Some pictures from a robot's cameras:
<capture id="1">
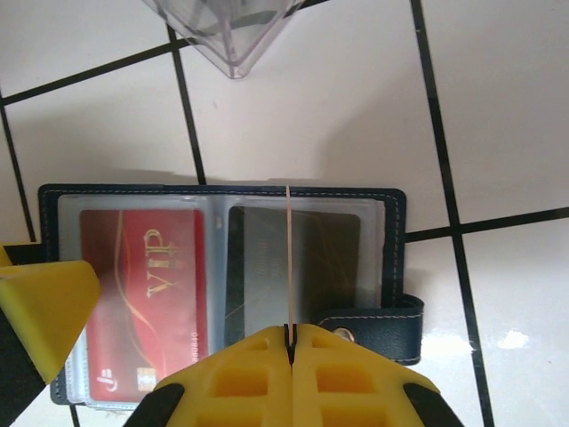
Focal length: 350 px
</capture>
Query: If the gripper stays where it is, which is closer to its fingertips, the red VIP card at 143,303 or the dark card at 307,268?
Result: The dark card.
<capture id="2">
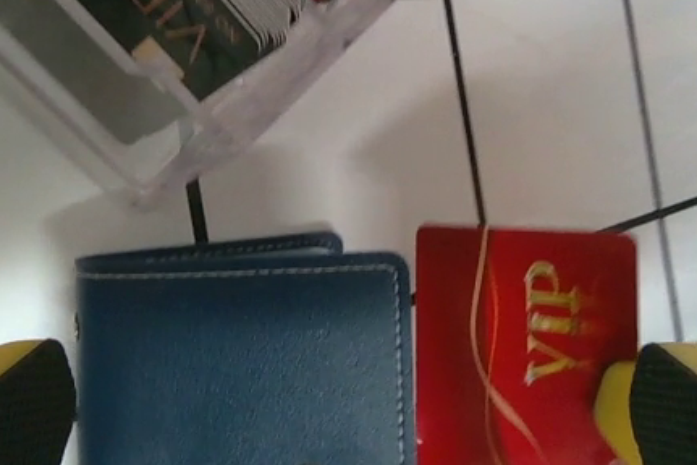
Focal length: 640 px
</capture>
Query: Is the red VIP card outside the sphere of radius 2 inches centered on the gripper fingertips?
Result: Yes.
